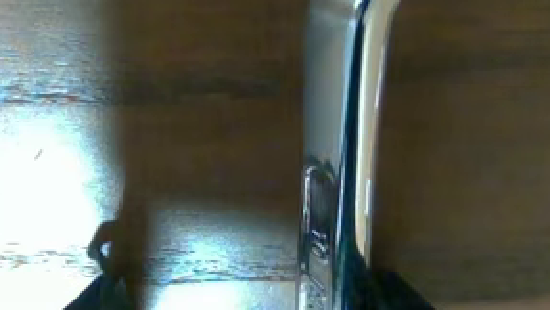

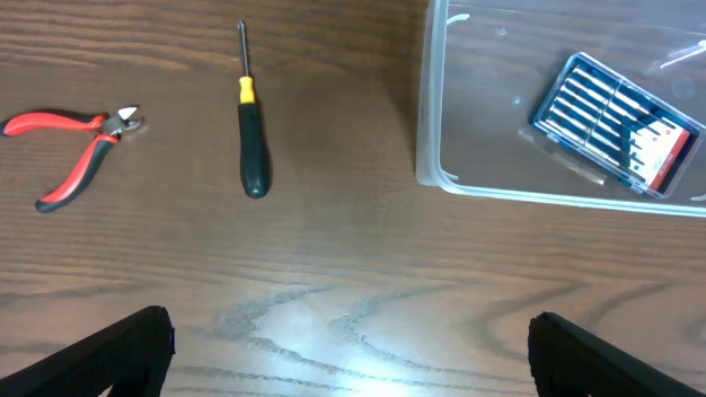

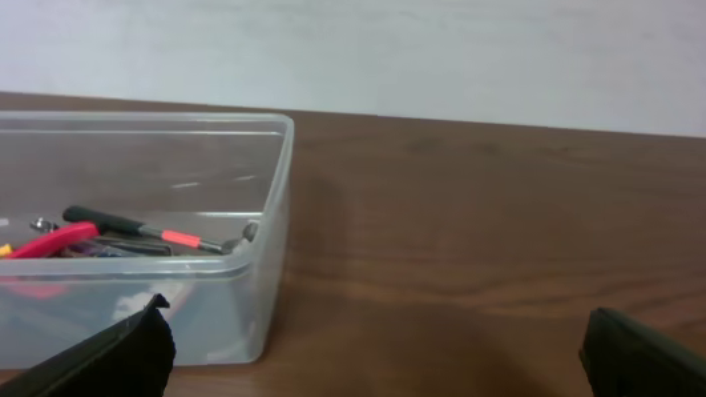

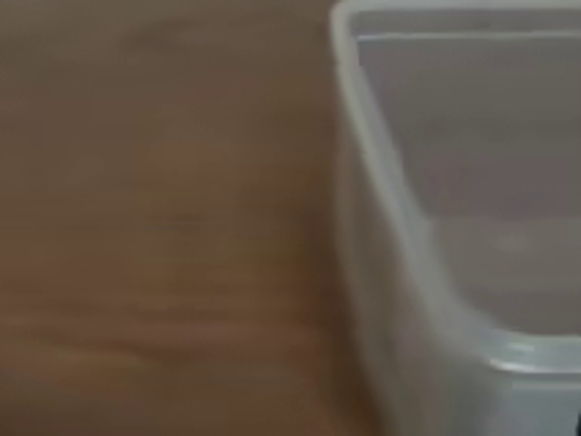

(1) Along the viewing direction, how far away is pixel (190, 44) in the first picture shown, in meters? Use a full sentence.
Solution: The distance from the camera to pixel (190, 44) in the first picture shown comes out to 0.080 metres.
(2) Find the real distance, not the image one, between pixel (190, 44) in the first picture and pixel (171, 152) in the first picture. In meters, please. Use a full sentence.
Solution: The Euclidean distance from pixel (190, 44) in the first picture to pixel (171, 152) in the first picture measures 0.016 metres.
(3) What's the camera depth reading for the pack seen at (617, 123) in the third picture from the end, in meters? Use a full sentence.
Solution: Along the camera's viewing axis, the pack seen at (617, 123) in the third picture from the end is 0.325 metres out.
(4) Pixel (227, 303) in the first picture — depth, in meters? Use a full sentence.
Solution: Along the camera's viewing axis, pixel (227, 303) in the first picture is 0.097 metres out.
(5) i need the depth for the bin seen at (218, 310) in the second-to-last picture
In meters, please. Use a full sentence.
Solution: The range from the camera to the bin seen at (218, 310) in the second-to-last picture is 0.243 metres.
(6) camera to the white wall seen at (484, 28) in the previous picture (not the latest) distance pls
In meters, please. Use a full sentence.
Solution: The distance from the camera to the white wall seen at (484, 28) in the previous picture (not the latest) comes out to 0.521 metres.
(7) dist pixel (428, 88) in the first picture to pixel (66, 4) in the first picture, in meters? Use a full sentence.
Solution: In the real scene, pixel (428, 88) in the first picture and pixel (66, 4) in the first picture are separated by 0.049 metres, point to point.
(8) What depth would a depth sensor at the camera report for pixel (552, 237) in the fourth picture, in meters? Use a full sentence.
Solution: Measured from the camera, pixel (552, 237) in the fourth picture is 0.400 metres away.
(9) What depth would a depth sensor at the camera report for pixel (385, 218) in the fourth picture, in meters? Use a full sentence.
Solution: The z-distance from the camera to pixel (385, 218) in the fourth picture is 0.241 metres.
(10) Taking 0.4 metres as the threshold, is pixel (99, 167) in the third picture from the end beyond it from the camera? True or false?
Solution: false
